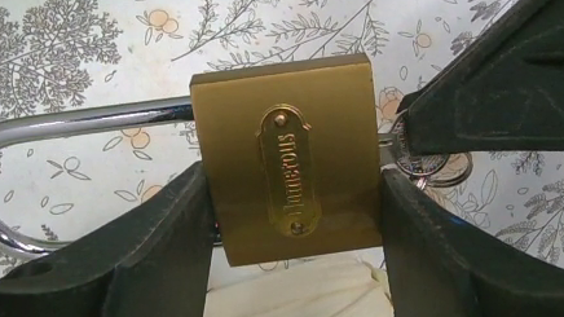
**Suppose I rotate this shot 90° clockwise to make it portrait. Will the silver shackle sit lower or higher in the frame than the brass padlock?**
higher

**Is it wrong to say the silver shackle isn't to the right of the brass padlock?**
no

